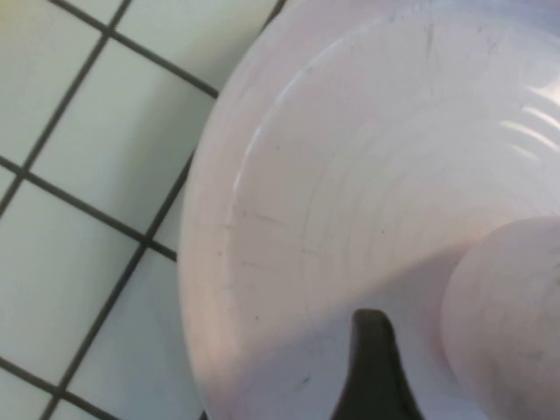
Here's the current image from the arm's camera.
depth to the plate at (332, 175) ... 17.8 cm.
